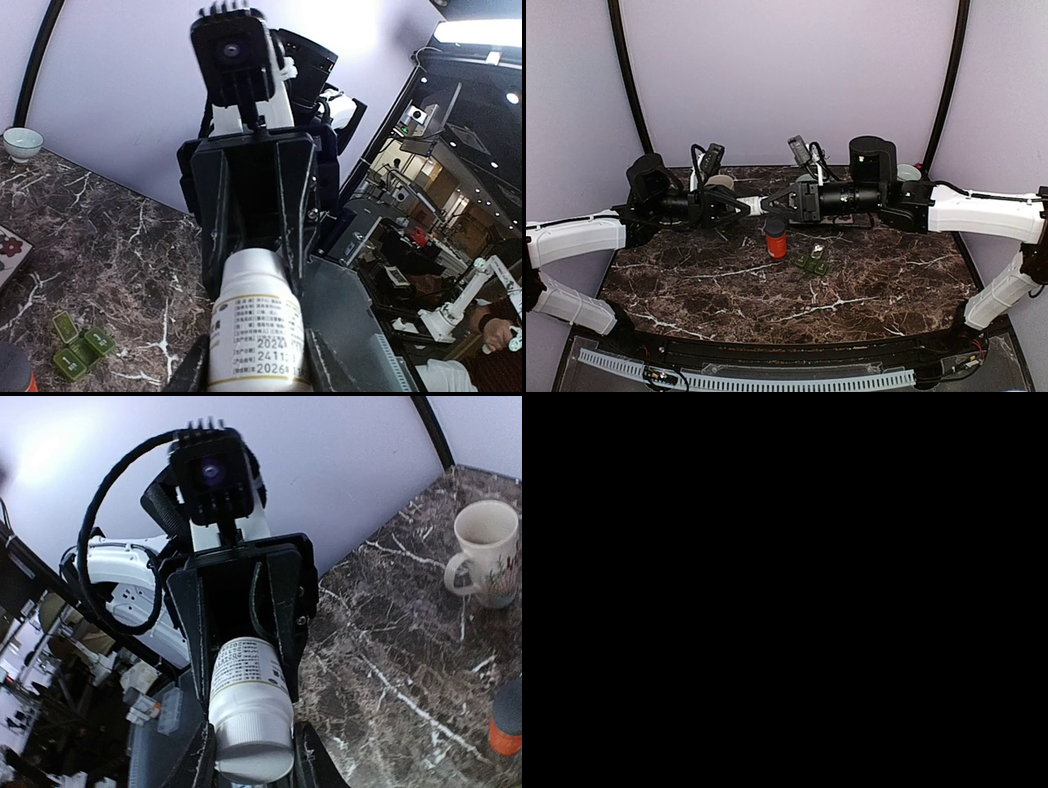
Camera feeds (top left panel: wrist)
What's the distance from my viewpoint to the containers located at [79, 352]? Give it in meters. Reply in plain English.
The containers located at [79, 352] sits 0.284 meters from the camera.
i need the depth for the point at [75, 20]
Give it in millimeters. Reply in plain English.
The distance between the lens and the point at [75, 20] is 552 millimeters.
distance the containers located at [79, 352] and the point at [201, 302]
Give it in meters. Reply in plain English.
Between the containers located at [79, 352] and the point at [201, 302], the distance is 0.257 meters.
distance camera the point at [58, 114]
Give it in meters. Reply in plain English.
The z-distance from the camera to the point at [58, 114] is 0.657 meters.
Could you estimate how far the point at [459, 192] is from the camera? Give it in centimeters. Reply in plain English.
Along the camera's viewing axis, the point at [459, 192] is 416.9 centimeters out.
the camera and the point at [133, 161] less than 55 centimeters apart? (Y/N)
N.
